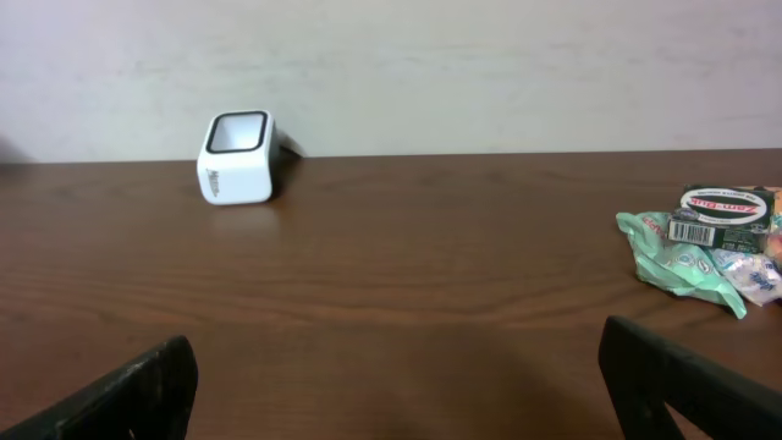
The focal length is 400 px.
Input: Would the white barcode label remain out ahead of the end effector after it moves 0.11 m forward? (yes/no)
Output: Yes.
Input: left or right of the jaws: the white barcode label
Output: Right.
